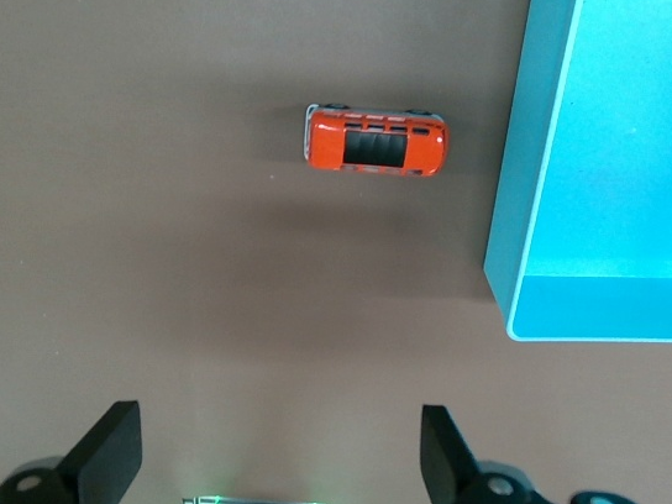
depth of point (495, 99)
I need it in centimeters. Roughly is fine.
It's 43 centimeters away.
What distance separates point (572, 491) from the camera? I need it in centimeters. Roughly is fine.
About 65 centimeters.
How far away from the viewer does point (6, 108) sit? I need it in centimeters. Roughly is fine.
It's about 42 centimeters away.
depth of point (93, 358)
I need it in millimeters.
Roughly 537 millimeters from the viewpoint.
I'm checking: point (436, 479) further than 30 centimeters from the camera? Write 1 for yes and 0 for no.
0
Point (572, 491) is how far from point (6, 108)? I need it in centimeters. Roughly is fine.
About 79 centimeters apart.
